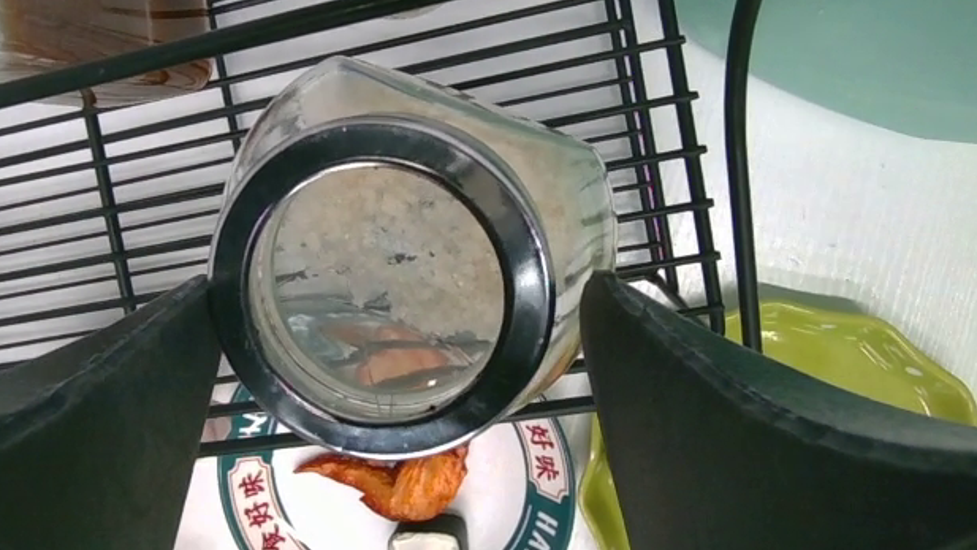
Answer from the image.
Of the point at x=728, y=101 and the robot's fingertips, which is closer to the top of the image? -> The point at x=728, y=101
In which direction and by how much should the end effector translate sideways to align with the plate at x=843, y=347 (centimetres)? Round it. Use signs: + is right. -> 22
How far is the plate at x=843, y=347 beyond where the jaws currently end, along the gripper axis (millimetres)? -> 80
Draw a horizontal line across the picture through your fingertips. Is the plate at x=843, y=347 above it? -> No
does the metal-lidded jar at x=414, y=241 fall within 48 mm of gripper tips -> Yes
